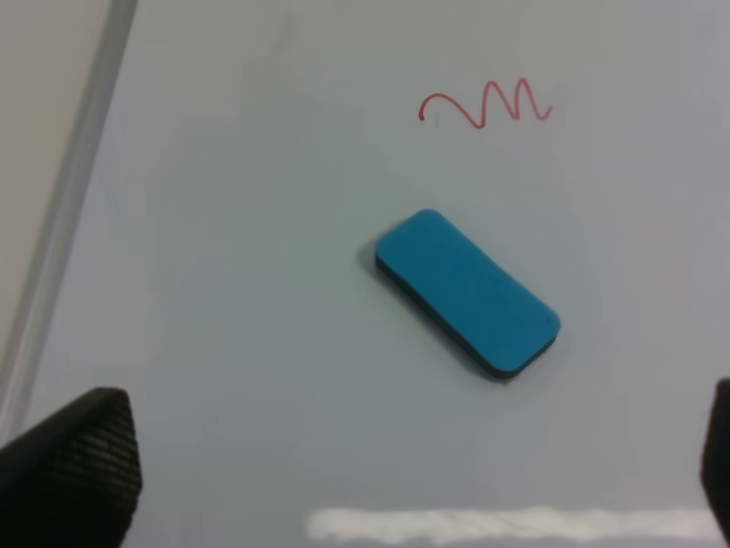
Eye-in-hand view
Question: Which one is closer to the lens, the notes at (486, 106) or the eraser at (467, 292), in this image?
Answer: the eraser

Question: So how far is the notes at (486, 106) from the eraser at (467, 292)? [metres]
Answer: 0.158 metres

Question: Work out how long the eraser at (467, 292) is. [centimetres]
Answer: 11.0 centimetres

